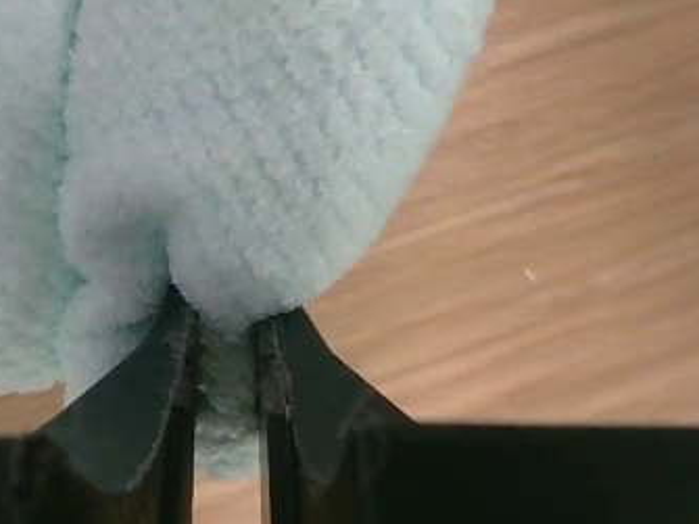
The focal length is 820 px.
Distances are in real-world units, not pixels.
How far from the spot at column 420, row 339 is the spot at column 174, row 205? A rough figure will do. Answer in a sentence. My estimate is 8 centimetres.
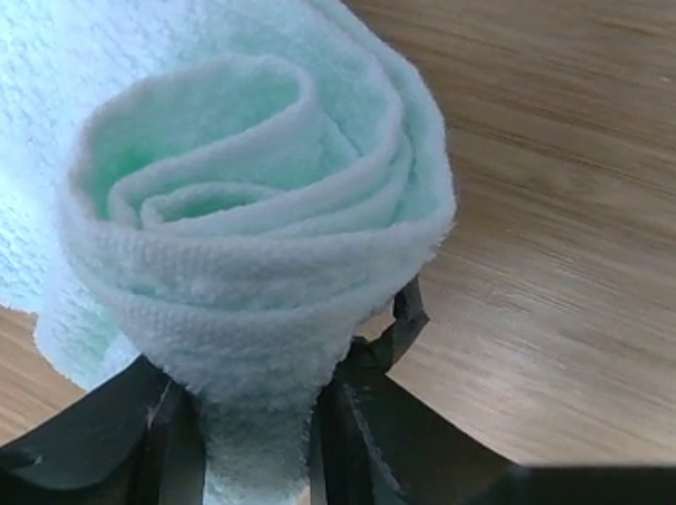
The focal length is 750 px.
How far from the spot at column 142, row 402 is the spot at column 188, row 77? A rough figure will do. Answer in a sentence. My estimate is 5 centimetres.
